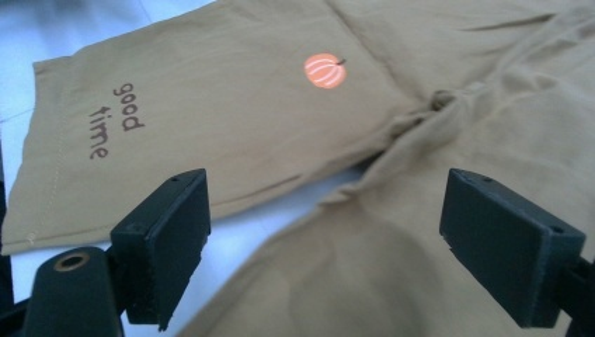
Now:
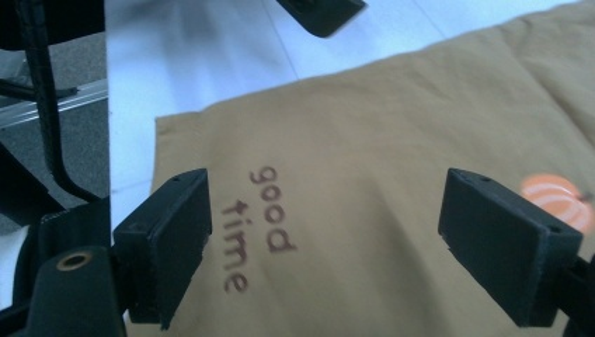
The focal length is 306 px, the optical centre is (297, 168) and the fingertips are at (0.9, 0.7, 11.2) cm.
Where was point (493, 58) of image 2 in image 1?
out of view
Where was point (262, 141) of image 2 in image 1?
[122, 68]
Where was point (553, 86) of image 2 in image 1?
[333, 2]
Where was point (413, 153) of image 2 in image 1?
[234, 58]
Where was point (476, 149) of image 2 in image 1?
[277, 48]
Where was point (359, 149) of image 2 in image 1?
[195, 62]
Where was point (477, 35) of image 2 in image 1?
out of view
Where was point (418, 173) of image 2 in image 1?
[236, 69]
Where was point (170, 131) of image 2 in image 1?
[46, 70]
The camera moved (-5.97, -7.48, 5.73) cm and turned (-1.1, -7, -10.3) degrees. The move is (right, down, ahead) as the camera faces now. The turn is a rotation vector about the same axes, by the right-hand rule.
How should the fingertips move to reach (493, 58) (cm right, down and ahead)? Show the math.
Match in image 1: out of view, so can't triangulate
Estimated depth ≈ 17.2 cm
Right of the camera ≈ 11.2 cm
Down from the camera ≈ -6.2 cm
From the fingertips = (right, down, depth) - fingertips = (11.2, -6.2, 17.2) - (0.9, 0.7, 11.2) = (10.3, -6.9, 6.0) cm
Between the fingers? no
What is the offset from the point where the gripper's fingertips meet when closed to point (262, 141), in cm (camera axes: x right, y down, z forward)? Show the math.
Match in image 1: (122, 68)
Lens distortion: small
Without the rotation = (122, 68) rotated by (1.1, 7, 10.3) degrees = (187, 42)
Disparity in y = 42 - 141 = -99 px
Pixels from centre = 42 - 168 = -126 px
Depth = (focal length · move down - pixels from centre · move ahead) / disparity = (306 · (-7.48) - (-126) · 5.73) / (-99) = (-2288.88 - (-721.98)) / (-99) = -1566.9 / (-99) = 15.8 cm
Right of the camera = (x - centre x) · depth / focal length = (262 - 297) · 15.8 / 306 = -1.8 cm
Down from the camera = (y - centre y) · depth / focal length = (141 - 168) · 15.8 / 306 = -1.4 cm
From the fingertips = (right, down, depth) - fingertips = (-1.8, -1.4, 15.8) - (0.9, 0.7, 11.2) = (-2.7, -2.1, 4.6) cm
Between the fingers? no
